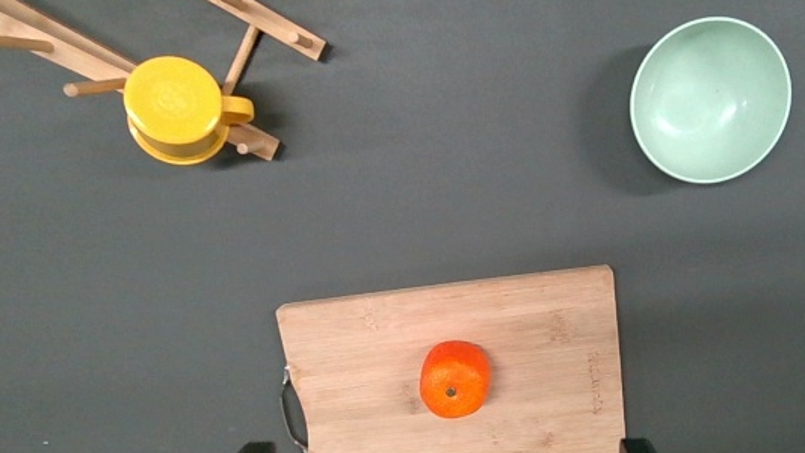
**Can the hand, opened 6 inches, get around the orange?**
yes

